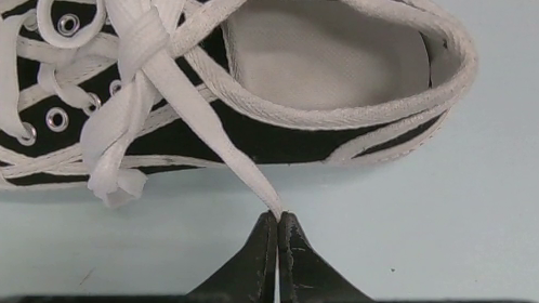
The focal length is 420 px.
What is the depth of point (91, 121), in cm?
12.1
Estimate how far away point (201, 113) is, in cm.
12.7
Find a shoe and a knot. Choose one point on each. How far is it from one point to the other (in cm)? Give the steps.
Shoe: at (78, 74), depth ~ 14.5 cm
Knot: at (145, 40), depth ~ 11.9 cm
Difference in the image plane ~ 3.2 cm
Depth difference = 14.5 - 11.9 = 2.6 cm
Total distance = sqrt(difference in the image plane**2 + depth difference**2) = sqrt(3.2**2 + 2.6**2) = 4.1 cm
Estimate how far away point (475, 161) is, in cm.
21.6
